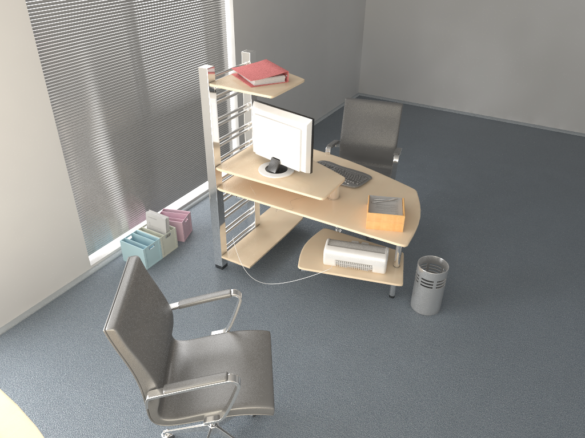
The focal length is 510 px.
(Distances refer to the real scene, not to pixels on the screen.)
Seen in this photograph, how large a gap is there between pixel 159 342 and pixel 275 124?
1633 mm

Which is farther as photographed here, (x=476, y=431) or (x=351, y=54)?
(x=351, y=54)

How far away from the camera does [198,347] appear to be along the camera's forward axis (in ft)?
8.45

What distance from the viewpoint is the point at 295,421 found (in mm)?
2802

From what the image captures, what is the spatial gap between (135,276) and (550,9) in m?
5.94

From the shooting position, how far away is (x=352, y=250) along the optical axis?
3455 millimetres

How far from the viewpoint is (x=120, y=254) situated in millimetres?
4104

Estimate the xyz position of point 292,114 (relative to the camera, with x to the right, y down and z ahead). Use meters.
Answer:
(0.00, -0.67, 3.21)

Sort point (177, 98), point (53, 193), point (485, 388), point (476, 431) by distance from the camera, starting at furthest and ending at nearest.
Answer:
1. point (177, 98)
2. point (53, 193)
3. point (485, 388)
4. point (476, 431)

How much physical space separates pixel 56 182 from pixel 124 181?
69 centimetres

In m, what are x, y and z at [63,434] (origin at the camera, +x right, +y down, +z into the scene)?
(-1.23, 1.16, 2.72)

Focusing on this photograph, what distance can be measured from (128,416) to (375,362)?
148 cm

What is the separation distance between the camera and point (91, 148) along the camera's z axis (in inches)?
145

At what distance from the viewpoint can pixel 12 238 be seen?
325 cm

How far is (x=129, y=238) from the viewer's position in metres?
4.22

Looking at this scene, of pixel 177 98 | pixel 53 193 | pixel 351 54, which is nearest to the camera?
pixel 53 193

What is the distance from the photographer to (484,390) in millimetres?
2996

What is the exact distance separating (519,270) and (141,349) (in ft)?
10.1

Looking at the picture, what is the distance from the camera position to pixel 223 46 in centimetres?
468

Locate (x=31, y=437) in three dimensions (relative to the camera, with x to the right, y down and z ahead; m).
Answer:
(-0.97, 0.81, 1.88)

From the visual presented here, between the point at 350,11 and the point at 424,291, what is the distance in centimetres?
455

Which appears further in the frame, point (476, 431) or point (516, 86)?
point (516, 86)

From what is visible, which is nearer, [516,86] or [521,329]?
[521,329]
